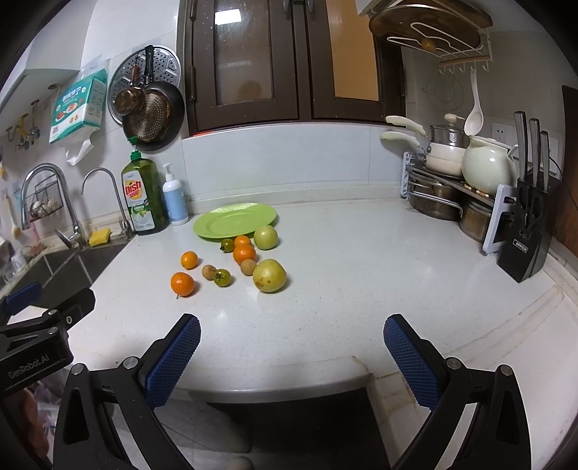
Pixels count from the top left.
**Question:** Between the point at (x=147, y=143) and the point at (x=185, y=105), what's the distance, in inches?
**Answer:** 6.6 inches

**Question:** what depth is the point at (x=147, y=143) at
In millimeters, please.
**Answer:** About 524 millimeters from the camera.

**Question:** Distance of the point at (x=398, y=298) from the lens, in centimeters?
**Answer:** Close to 30.8 centimeters.

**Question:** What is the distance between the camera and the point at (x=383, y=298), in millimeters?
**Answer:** 310 millimeters from the camera.

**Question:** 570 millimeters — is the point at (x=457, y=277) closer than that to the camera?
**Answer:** Yep.

